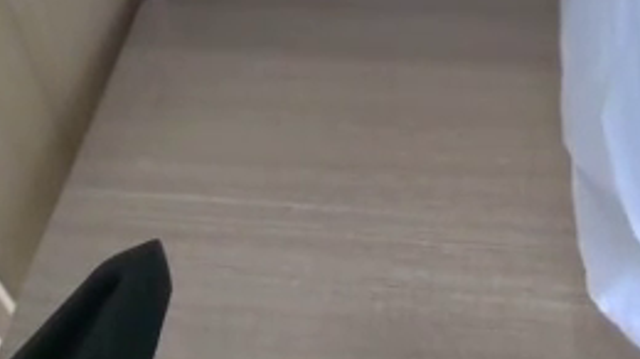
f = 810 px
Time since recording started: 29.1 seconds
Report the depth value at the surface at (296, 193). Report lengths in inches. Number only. 19
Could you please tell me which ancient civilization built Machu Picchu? The Inca
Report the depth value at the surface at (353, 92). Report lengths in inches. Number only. 22
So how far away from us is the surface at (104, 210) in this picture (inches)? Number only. 19
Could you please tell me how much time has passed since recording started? 29.1 seconds have passed since recording started.
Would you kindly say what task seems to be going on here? The gripper seems to be moving over a flat surface, but the exact task isn't clear from this photo.
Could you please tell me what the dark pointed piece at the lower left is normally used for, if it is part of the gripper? Gripping and holding objects
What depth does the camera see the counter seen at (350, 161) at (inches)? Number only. 20
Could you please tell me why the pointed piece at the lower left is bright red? The pointed piece at the lower left is actually black or very dark, not bright red.
